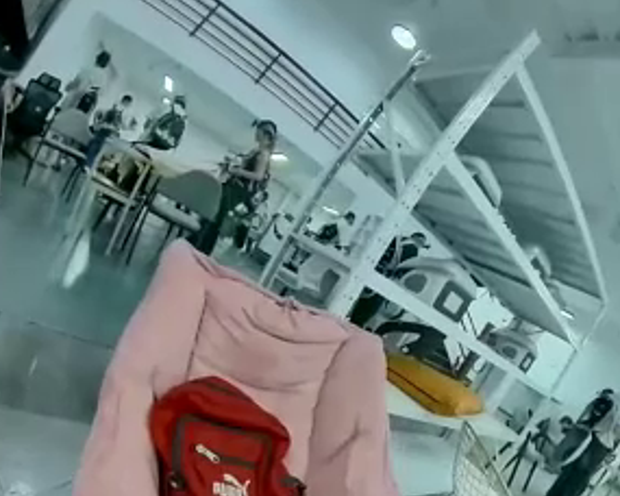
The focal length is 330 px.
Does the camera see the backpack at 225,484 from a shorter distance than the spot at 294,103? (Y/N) Y.
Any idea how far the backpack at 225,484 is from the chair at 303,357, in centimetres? 37.9 cm.
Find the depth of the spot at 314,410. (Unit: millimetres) 817 mm.
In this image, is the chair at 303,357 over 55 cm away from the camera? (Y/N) Y.
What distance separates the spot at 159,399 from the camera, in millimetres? 579 mm.
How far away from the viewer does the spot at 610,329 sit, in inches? 125.3 in.
